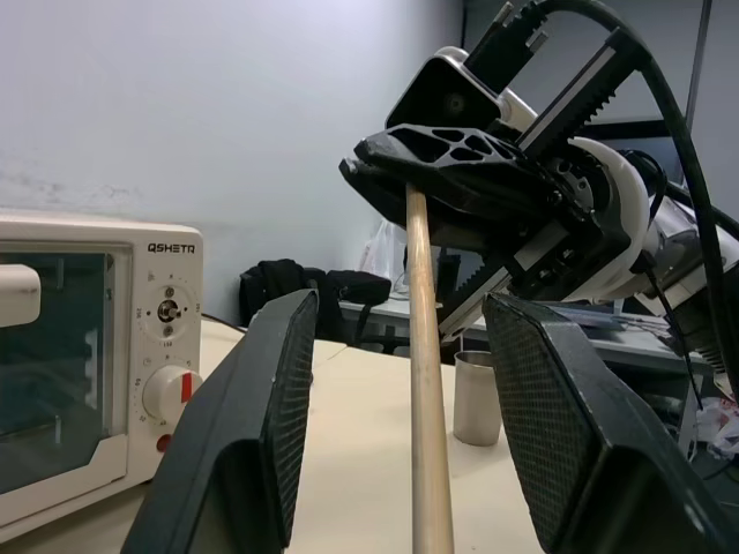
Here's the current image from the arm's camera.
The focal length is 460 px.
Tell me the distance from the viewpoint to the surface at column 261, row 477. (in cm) 6.2 cm, roughly.
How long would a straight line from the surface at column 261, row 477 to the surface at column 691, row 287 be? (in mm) It comes to 282 mm.
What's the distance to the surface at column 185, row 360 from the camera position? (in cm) Roughly 30.5 cm from the viewpoint.
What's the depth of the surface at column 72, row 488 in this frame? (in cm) Maybe 24.7 cm.
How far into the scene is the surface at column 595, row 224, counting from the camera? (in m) Looks like 0.167 m.
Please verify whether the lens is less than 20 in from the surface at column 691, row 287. yes
